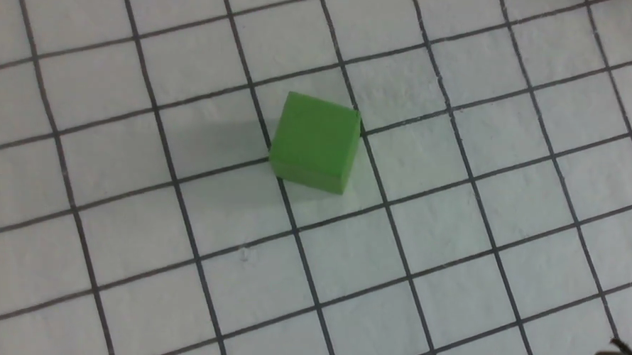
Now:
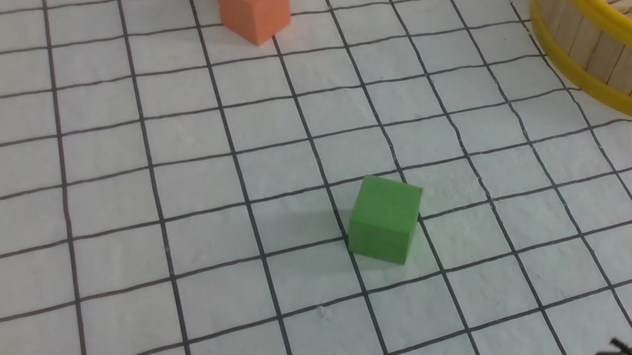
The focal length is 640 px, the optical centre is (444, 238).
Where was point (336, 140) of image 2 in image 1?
[263, 18]
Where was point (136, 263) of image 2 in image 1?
[31, 191]
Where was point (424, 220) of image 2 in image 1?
[368, 135]
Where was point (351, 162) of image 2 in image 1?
[281, 52]
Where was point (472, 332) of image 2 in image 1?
[414, 279]
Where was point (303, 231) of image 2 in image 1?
[224, 149]
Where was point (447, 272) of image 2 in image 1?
[390, 205]
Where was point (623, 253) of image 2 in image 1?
[598, 180]
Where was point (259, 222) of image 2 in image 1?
[170, 136]
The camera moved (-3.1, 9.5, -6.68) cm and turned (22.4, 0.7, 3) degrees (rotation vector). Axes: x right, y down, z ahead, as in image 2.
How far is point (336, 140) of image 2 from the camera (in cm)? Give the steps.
Match in image 1: (263, 18)
Lens distortion: small
With the camera's turn undone = (263, 18) rotated by (-22.4, -0.7, -3) degrees = (259, 285)
Shift in y = 285 − 140 = 145 px
Pixels from centre = 285 − 238 = 47 px
Depth = (focal length × move down − pixels from centre × move ahead) ÷ shift = (640 × 9.5 − 47 × (-6.68)) ÷ 145 = (6080 − (-313.96)) ÷ 145 = 6393.96 ÷ 145 = 44.1 cm
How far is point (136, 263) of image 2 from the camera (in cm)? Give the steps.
Match in image 1: (31, 191)
Lens distortion: small
With the camera's turn undone = (31, 191) rotated by (-22.4, -0.7, -3) degrees = (1, 473)
Shift in y = 473 − 263 = 210 px
Pixels from centre = 473 − 238 = 235 px
Depth = (focal length × move down − pixels from centre × move ahead) ÷ shift = (640 × 9.5 − 235 × (-6.68)) ÷ 210 = (6080 − (-1569.8)) ÷ 210 = 7649.8 ÷ 210 = 36.4 cm
